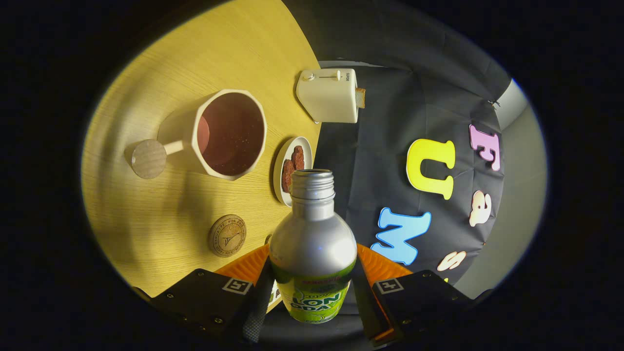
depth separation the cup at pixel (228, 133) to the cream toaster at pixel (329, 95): 0.211 meters.
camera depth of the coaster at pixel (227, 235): 0.228 meters.
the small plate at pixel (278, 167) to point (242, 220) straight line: 0.149 meters.
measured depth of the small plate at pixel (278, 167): 0.337 meters.
